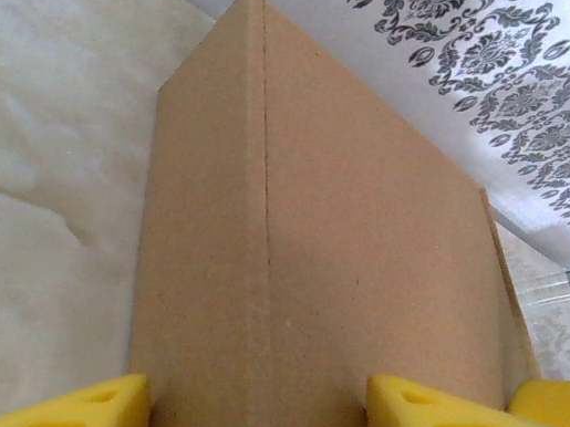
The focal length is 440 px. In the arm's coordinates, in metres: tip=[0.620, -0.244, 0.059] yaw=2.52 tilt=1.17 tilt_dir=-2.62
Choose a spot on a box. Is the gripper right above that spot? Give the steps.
Box: at (321, 251)
Going straight down, the gripper lands at: (257, 398)
Offset right in the image: about 0.003 m
Offset up in the image: about 0.030 m
Image right, in the arm's axes = (cos(yaw), sin(yaw)) = (cos(2.52), sin(2.52)) = (-0.813, 0.582)
Image up, in the arm's axes = (-sin(yaw), cos(yaw)) = (-0.582, -0.813)
Move = offset right * image right + offset up * image up = 0.003 * (-0.813, 0.582) + 0.030 * (-0.582, -0.813) = (-0.020, -0.023) m
Target = tip + move = (0.620, -0.244) + (-0.020, -0.023) = (0.600, -0.267) m
Distance to move = sqrt((-0.020)^2 + (-0.023)^2) = 0.030 m
Lined up (within 0.02 m)? 0.030 >= 0.02, so no
